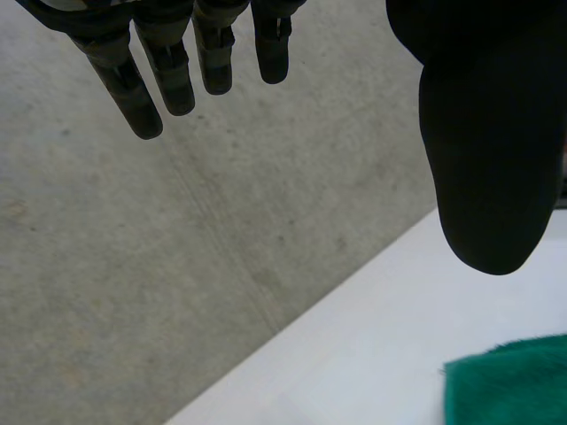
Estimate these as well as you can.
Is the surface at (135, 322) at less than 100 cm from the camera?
Yep.
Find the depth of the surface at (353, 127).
Approx. 78.3 cm.
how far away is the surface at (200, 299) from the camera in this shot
Approx. 61.4 cm.
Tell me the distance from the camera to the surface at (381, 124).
Approx. 81.7 cm.
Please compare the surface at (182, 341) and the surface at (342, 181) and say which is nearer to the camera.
The surface at (182, 341).
